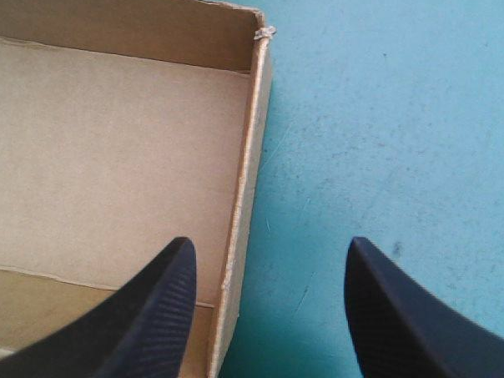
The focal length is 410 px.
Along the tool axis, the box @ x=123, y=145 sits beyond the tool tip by 8 inches.
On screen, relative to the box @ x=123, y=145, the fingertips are lower.
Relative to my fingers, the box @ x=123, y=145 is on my left.
